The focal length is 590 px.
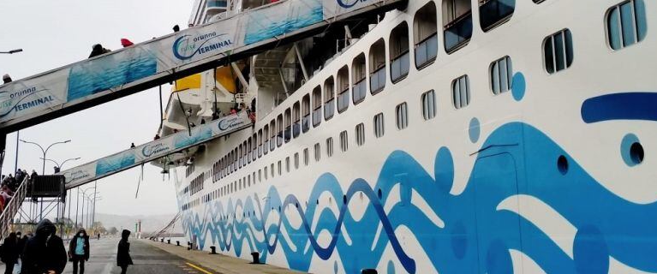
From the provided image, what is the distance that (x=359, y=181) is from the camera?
773 inches

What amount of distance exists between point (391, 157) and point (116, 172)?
104 feet

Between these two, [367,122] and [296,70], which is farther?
[296,70]

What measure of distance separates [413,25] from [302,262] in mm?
13263

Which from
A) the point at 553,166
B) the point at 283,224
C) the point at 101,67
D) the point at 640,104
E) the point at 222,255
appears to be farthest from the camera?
the point at 222,255

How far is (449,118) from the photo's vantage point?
1395 centimetres

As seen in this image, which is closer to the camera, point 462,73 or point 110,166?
point 462,73

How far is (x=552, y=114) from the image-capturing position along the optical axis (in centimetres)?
1071

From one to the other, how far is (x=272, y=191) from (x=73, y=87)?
52.2ft

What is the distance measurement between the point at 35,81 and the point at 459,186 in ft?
39.2

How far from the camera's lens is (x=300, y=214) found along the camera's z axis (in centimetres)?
2643

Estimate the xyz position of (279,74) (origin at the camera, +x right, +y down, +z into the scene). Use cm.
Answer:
(-284, -360, 3404)

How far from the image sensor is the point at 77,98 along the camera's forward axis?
54.5 ft

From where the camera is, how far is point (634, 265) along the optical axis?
8.92 m

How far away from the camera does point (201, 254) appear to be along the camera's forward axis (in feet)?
140

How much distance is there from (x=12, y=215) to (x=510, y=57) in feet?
62.1

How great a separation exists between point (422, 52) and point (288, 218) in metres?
14.8

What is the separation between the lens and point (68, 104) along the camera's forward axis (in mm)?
16533

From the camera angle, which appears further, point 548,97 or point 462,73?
point 462,73

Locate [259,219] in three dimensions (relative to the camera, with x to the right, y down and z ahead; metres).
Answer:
(-4.05, 4.82, 34.15)

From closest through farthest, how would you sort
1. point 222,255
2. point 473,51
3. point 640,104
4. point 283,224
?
point 640,104 → point 473,51 → point 283,224 → point 222,255

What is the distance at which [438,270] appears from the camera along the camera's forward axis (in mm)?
14439

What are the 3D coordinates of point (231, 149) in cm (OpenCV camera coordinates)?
(-725, 93, 4369)
